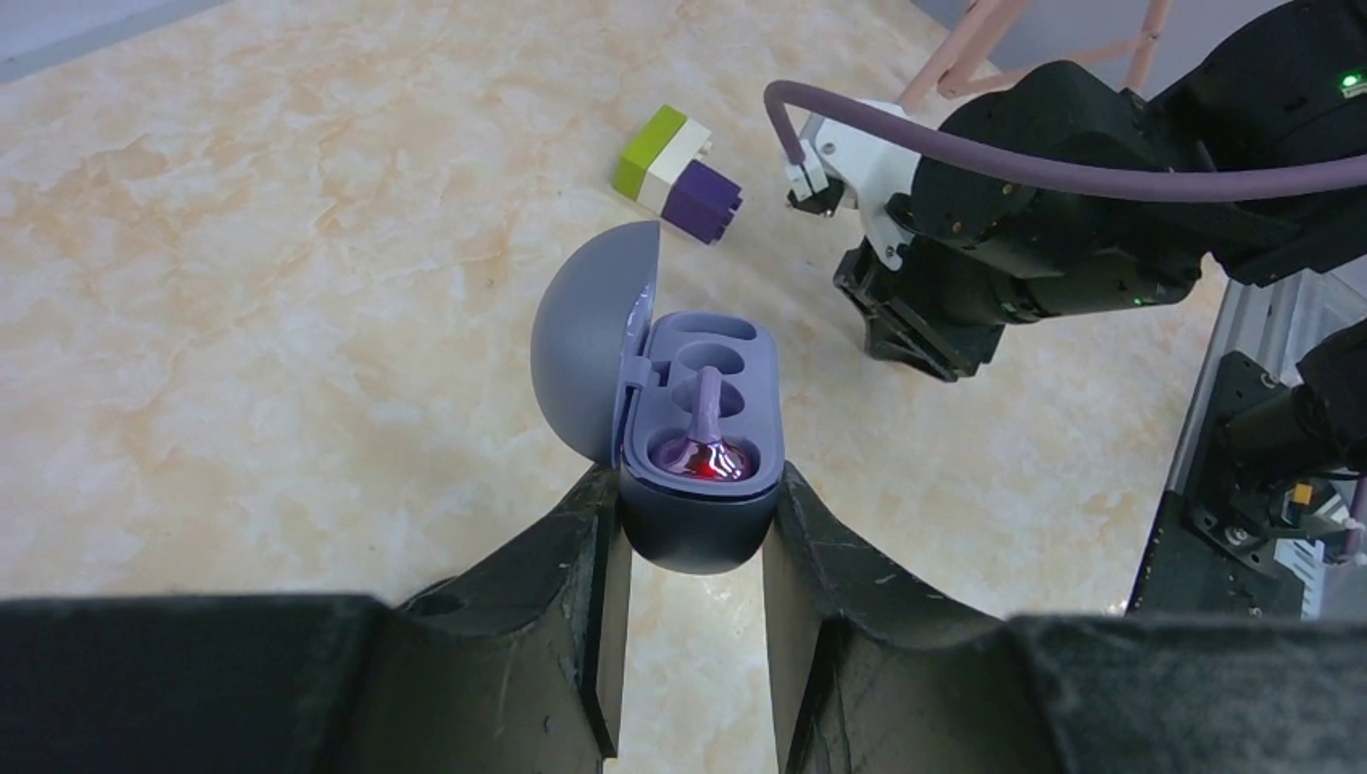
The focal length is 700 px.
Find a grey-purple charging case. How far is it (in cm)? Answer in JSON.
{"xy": [614, 363], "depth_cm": 10.5}
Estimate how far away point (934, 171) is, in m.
0.266
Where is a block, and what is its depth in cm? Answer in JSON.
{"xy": [705, 194], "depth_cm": 45.4}
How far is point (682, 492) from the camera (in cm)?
10.5
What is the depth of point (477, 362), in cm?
39.1
